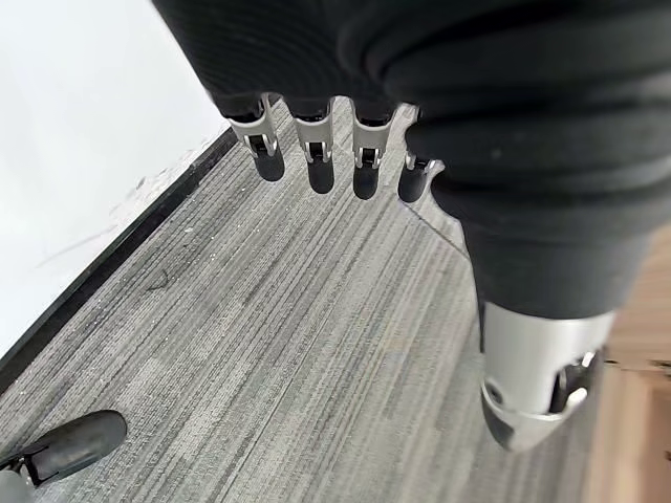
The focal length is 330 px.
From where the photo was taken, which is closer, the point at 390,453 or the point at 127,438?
the point at 127,438

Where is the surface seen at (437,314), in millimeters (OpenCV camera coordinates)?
(214, 105, 738)

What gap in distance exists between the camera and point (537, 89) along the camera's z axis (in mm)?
43

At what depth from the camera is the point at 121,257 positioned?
53.3 cm

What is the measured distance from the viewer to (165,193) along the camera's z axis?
0.560m

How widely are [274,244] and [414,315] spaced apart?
0.335m

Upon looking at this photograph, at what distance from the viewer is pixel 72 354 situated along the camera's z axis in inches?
19.14

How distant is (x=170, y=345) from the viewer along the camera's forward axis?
20.95 inches

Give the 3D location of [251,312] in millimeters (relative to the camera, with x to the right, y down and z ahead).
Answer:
(-164, 79, 585)

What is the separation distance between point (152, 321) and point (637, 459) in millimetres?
1155

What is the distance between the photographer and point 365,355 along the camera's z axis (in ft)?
2.119

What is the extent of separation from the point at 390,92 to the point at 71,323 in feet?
2.007

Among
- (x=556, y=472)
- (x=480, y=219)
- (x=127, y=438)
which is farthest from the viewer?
(x=556, y=472)

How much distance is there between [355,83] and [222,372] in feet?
1.857

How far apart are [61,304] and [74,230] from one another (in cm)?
17.6

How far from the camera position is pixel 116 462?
47.9 centimetres

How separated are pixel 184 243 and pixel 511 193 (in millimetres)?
601

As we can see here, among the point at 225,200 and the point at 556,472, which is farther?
the point at 556,472

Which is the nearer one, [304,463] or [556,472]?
[304,463]

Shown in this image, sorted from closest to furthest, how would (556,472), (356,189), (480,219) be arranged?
(480,219) < (356,189) < (556,472)

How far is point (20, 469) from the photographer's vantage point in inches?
17.07

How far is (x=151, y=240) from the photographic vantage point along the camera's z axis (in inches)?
21.78

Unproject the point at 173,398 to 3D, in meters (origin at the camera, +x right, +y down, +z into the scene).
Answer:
(-0.267, 0.206, 0.518)
